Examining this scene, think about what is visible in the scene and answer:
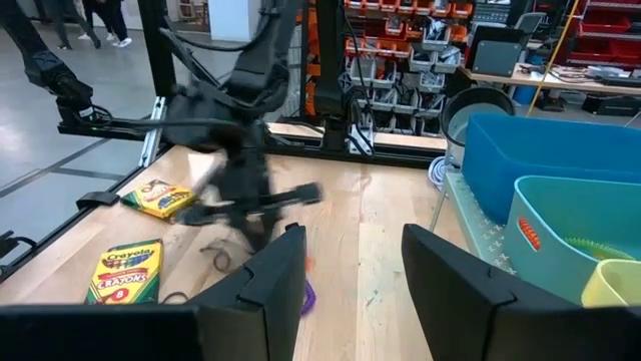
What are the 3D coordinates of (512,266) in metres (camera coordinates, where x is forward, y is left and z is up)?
(0.250, -0.148, -0.066)

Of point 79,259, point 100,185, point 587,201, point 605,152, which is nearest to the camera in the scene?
point 587,201

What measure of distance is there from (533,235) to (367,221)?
12.45 inches

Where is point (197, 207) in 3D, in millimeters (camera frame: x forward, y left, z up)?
(424, 163, -33)

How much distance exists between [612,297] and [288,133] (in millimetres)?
681

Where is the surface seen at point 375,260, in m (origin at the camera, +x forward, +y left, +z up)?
(0.447, -0.073, -0.108)

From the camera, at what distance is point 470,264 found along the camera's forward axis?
0.075 meters

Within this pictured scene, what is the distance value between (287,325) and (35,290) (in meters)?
0.452

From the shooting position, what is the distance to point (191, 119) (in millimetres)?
349

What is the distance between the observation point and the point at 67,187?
6.675 ft

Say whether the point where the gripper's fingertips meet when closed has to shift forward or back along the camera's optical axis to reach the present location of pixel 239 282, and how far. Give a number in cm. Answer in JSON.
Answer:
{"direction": "back", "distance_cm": 4.3}

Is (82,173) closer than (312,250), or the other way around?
(312,250)

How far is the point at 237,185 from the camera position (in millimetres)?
365

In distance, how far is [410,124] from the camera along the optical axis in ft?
7.569

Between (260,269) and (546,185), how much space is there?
26.6 centimetres

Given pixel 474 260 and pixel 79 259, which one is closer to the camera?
pixel 474 260

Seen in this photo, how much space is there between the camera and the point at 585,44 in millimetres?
3494

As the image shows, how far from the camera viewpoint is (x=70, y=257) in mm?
421

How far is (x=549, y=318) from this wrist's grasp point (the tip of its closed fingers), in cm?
6.7

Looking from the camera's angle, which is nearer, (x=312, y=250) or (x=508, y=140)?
(x=508, y=140)

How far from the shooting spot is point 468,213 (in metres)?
0.314

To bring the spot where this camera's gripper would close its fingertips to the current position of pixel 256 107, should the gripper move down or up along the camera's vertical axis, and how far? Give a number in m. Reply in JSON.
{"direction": "up", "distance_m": 0.109}

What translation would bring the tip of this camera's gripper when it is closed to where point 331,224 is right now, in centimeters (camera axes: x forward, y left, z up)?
(40.2, -0.4, -4.8)

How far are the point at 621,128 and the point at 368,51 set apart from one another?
75.96 inches

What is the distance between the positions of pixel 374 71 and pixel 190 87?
6.459 feet

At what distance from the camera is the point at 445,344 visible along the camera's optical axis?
0.077 metres

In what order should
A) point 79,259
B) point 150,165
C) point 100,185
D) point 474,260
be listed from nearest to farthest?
1. point 474,260
2. point 79,259
3. point 150,165
4. point 100,185
